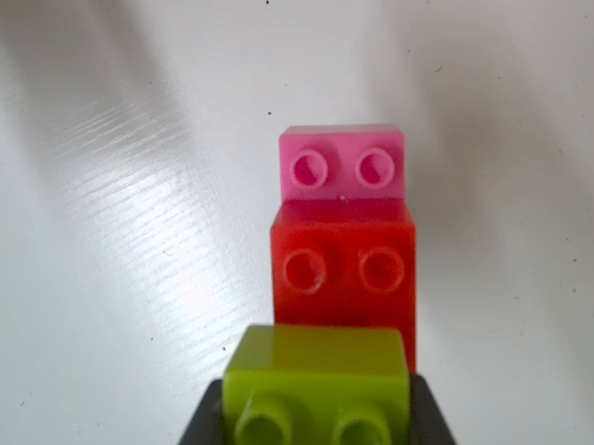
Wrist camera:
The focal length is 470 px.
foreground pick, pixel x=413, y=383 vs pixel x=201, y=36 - pixel x=413, y=383
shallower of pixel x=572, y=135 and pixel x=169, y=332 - pixel x=572, y=135
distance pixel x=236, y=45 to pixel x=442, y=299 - 14.4 cm
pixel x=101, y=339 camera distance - 24.4 cm
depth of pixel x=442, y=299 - 22.7 cm
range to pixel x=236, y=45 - 20.4 cm
